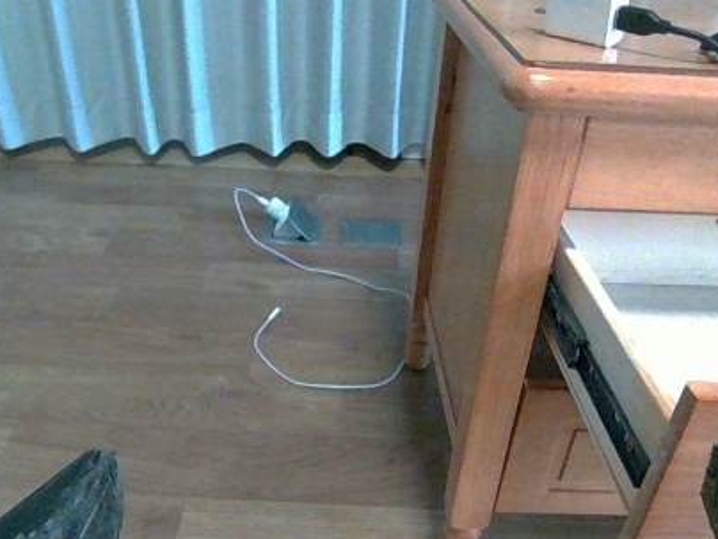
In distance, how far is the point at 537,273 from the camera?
0.506 metres

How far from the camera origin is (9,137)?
1.627 m

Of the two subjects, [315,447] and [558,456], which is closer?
[558,456]

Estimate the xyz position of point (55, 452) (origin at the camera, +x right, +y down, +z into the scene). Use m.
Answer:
(-0.370, 0.223, 0.833)

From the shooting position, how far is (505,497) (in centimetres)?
62.7

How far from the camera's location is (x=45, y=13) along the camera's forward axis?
59.43 inches

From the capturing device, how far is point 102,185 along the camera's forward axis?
1.544 meters

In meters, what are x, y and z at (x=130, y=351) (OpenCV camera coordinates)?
(-0.335, 0.120, 1.021)

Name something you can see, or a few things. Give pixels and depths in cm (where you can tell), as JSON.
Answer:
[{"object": "floor socket", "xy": [294, 221], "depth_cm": 140.2}, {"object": "thin white cable", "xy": [276, 313]}]

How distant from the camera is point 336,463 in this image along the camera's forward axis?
0.842 meters

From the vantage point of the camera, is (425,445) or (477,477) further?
(425,445)

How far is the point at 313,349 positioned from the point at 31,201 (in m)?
0.777

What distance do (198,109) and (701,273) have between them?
123.7 cm

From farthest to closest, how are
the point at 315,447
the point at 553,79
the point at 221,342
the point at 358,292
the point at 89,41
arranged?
the point at 89,41 > the point at 358,292 > the point at 221,342 > the point at 315,447 > the point at 553,79

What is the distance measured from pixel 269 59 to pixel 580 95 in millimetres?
1227

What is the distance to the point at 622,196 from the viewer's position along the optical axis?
48.1 centimetres

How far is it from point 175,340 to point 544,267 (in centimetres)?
68.8

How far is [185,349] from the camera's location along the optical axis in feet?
3.387
